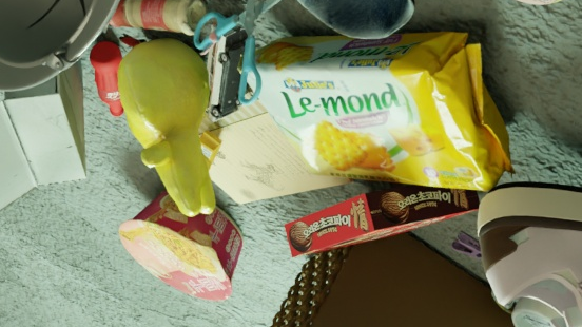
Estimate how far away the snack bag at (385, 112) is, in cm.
88.5
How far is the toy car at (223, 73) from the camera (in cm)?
97.0
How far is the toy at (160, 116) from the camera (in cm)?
101.1
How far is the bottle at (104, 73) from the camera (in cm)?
113.5
